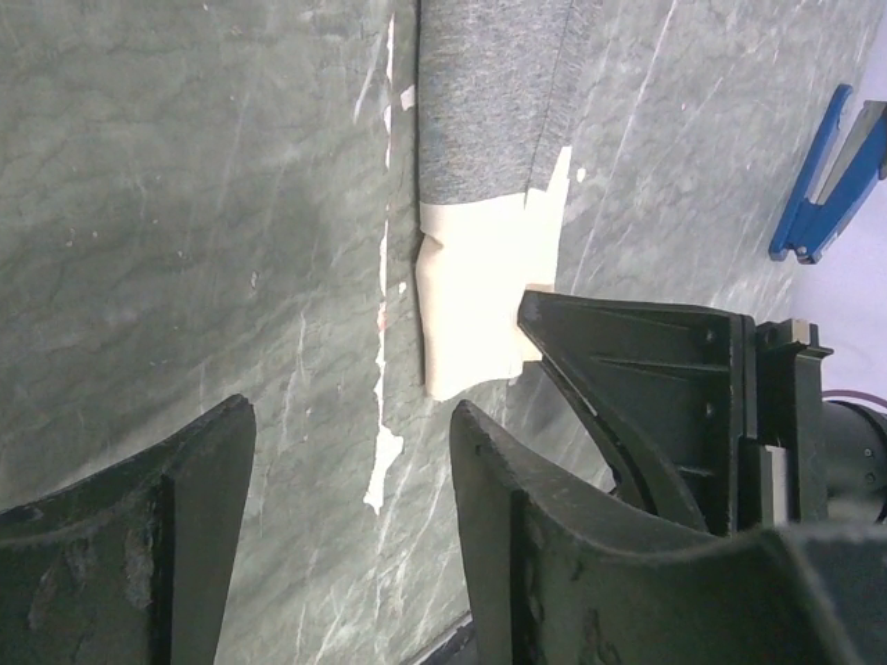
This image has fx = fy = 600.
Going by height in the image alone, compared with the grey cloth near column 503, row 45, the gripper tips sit lower.
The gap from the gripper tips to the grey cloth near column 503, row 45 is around 12.0 cm.
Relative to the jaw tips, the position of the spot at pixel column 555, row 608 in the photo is lower.
